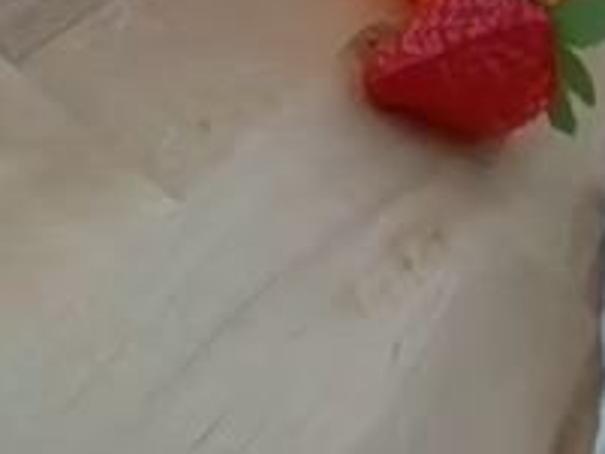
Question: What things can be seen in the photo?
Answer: A red strawberry with green leaves, a bit of something orange behind it, and part of an unclear object at the right edge.

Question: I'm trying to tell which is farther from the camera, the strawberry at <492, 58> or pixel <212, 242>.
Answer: the strawberry at <492, 58>

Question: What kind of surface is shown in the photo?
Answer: It is a light-coloured wooden surface with visible grain and a few dark marks.

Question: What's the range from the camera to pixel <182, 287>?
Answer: 143 mm

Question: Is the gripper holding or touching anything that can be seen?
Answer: No gripper is clearly visible in the photo, so nothing can be seen being held or touched.

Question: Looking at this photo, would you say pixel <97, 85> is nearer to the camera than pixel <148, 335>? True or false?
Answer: false

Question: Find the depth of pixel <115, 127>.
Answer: 155 mm

